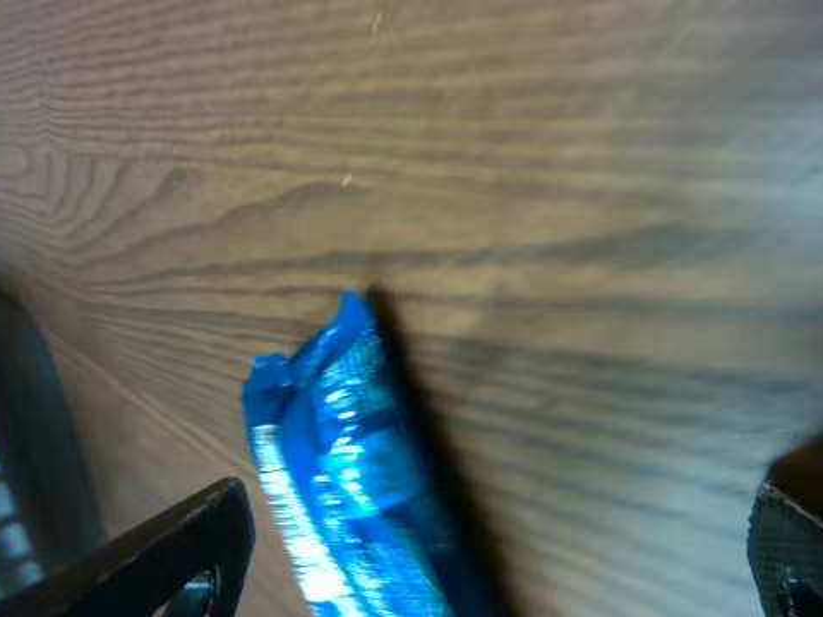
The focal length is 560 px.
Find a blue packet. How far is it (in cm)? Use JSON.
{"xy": [378, 556], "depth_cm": 13.5}
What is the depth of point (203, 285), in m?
0.213
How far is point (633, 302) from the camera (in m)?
0.105
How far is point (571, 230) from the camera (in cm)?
10.8
